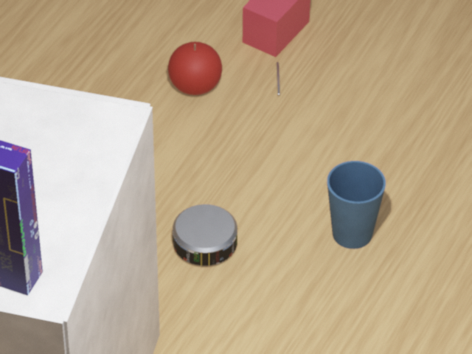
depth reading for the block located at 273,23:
2.75 m
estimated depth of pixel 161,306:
2.47 m
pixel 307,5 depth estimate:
2.81 m
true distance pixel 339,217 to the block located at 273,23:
0.38 m
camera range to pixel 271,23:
2.75 m
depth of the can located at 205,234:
2.50 m
